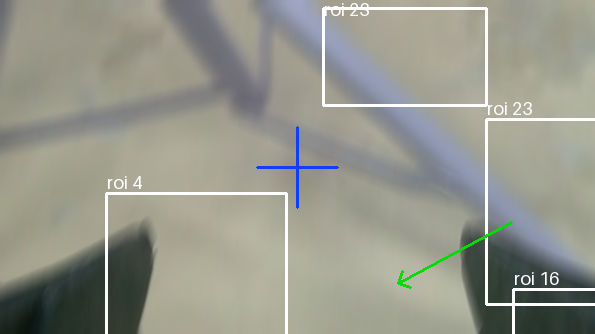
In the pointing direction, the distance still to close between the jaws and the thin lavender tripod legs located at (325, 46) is 59 mm.
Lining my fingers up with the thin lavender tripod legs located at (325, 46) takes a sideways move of 7 mm right.
